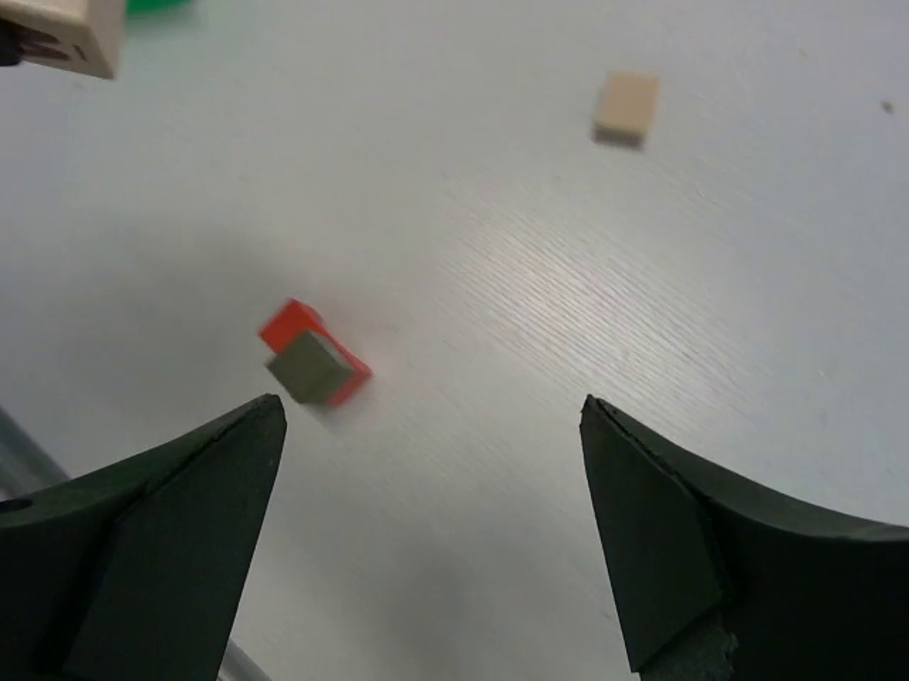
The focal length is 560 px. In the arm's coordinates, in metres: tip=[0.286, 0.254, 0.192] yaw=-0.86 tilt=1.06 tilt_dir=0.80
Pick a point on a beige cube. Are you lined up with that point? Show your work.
Beige cube: at (627, 112)
Where the gripper would land if it went straight down: (492, 427)
Error right in the image ≈ 0.081 m
Error up in the image ≈ 0.177 m
Image right, in the arm's axes = (cos(yaw), sin(yaw)) = (cos(-0.86), sin(-0.86)) = (0.652, -0.758)
Image up, in the arm's axes = (-sin(yaw), cos(yaw)) = (0.758, 0.652)
Move = error right · image right + error up · image up = 0.081 · (0.652, -0.758) + 0.177 · (0.758, 0.652) = (0.187, 0.054) m
Target = tip + move = (0.286, 0.254) + (0.187, 0.054) = (0.473, 0.308) m
Length of the move = √(0.187² + 0.054²) = 0.195 m
Lined up (within 0.02 m)? 0.195 ≥ 0.02, so no
